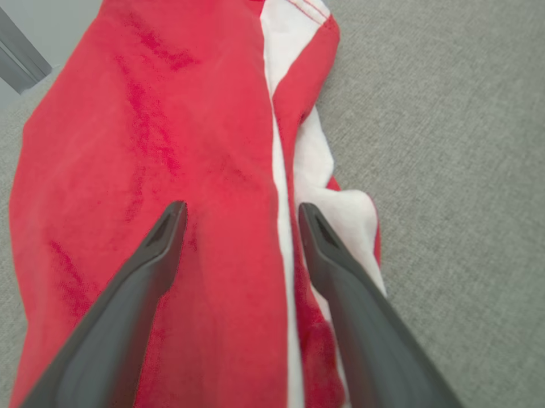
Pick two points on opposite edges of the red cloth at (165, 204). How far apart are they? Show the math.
Real size ~ 15.8 cm
Opposite edges: (9, 204), (375, 204)
Apparent size = 375 - 9 = 366 px
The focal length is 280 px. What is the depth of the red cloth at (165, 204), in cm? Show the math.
Distance from the camera = focal length * real size / apparent size = 280 * 15.8 / 366 = 12.1 cm
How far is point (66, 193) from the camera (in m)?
0.11
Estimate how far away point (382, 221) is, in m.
0.12
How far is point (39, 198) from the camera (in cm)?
11.6
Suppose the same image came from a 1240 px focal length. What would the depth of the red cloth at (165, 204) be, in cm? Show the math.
Distance from the camera = focal length * real size / apparent size = 1240 * 15.8 / 366 = 53.5 cm
